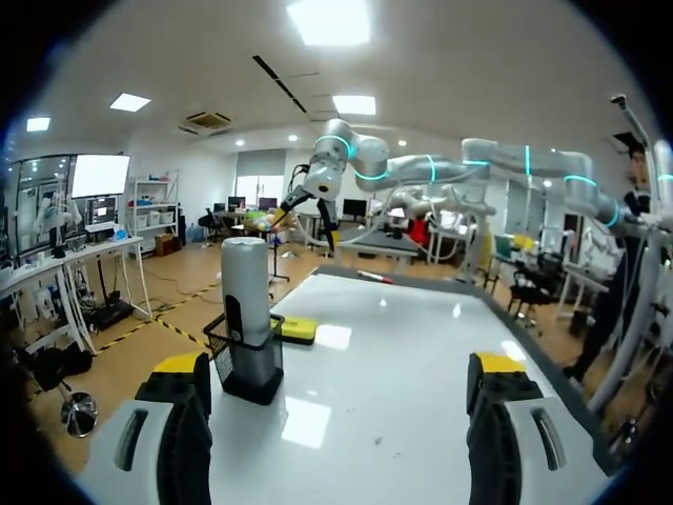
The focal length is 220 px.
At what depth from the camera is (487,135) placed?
2.732m

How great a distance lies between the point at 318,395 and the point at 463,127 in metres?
4.002

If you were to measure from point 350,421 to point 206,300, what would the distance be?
90.94 inches

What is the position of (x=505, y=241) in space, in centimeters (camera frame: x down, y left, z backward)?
(-21.5, -185.5, -202.6)

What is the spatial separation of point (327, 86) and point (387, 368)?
313.4 cm

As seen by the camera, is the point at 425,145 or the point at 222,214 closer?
the point at 425,145

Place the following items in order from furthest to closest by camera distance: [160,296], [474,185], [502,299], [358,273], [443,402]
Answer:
[502,299], [160,296], [358,273], [474,185], [443,402]

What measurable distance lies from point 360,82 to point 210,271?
10.769 ft

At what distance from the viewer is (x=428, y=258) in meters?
4.353

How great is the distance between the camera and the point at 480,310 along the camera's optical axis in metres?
0.557

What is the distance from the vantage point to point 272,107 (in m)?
2.869

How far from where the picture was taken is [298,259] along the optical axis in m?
4.075

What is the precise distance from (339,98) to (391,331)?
3.221m

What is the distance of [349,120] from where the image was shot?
338.8cm

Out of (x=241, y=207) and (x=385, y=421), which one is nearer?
(x=385, y=421)

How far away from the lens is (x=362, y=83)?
2.120 m

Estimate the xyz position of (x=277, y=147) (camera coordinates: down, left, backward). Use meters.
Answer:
(-2.772, 1.586, -4.826)

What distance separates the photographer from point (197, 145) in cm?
393.3

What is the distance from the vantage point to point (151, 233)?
126.63 inches

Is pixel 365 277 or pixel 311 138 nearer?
pixel 365 277

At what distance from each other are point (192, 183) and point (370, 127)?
4.101m

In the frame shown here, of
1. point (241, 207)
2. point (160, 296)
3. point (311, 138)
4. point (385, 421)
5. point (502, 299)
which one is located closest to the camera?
point (385, 421)

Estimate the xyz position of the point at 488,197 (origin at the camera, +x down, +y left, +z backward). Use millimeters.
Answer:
(-1391, -3234, -3996)
